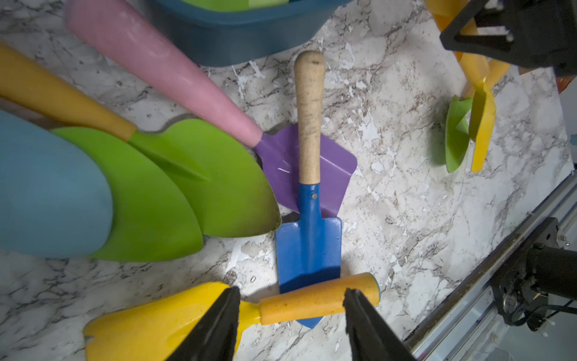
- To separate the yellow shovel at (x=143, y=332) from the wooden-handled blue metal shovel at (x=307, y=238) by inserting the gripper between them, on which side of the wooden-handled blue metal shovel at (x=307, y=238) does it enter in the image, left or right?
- left
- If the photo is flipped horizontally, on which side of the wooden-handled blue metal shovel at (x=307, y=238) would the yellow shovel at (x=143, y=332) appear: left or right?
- right
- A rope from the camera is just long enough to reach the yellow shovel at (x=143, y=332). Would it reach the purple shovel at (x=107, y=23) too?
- yes
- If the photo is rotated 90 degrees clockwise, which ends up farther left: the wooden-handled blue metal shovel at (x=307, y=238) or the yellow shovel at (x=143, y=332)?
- the yellow shovel
